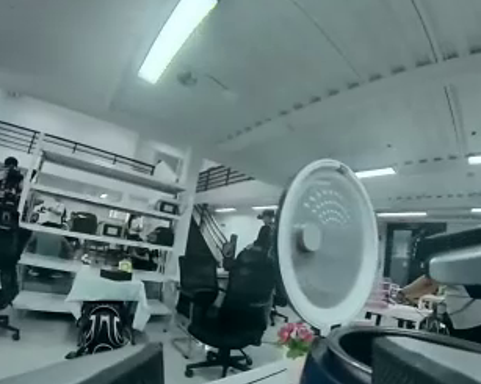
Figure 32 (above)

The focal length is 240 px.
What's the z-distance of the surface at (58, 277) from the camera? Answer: 3.07 metres.
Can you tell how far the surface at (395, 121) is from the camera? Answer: 2.63 metres.
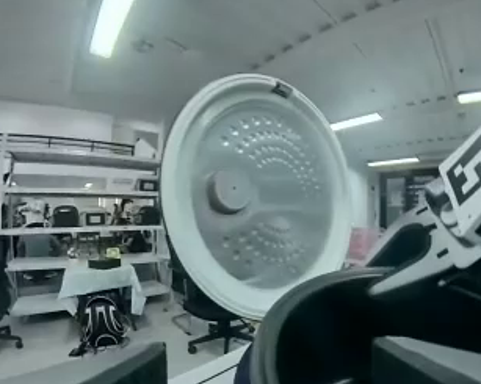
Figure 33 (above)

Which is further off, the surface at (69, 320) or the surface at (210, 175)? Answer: The surface at (69, 320).
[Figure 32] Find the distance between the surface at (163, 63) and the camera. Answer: 1.97 metres.
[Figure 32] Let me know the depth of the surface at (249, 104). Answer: 3.06 metres.
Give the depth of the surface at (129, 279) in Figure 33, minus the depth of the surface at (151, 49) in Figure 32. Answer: 0.32 metres.
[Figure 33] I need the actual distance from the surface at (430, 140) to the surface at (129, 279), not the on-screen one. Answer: 6.17 metres.
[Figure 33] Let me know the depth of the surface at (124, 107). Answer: 3.46 metres.
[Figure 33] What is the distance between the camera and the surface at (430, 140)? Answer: 4.38 metres.
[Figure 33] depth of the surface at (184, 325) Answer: 2.20 metres.
